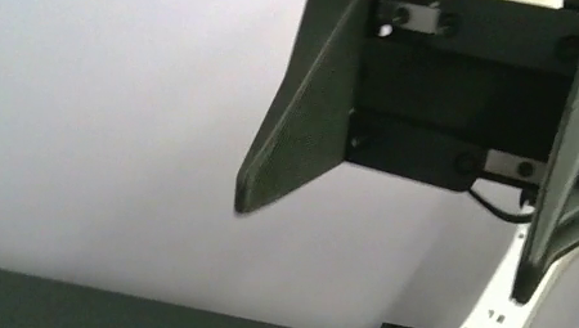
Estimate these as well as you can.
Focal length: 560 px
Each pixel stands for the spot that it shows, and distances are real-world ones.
Operator: The point at (336, 214) to the point at (498, 239), how far? Roughly is fine. Tell me briefly.
Robot: Around 9 inches, point to point.
Operator: How far off is the point at (110, 68) from whoever took this picture? Roughly is fine. Tell me briefly.
Robot: About 29 inches.
Operator: Depth estimate for the point at (246, 242), please. Roughly is fine. Tell me briefly.
Robot: About 30 inches from the camera.
